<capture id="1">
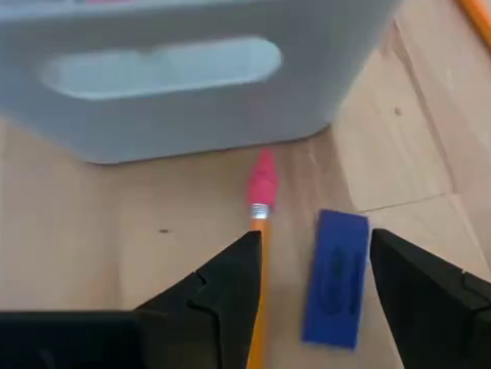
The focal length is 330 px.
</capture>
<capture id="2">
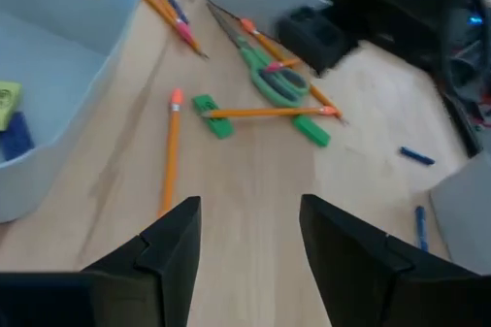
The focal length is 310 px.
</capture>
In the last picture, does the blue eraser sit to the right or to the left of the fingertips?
Left.

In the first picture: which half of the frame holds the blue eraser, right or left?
Right.

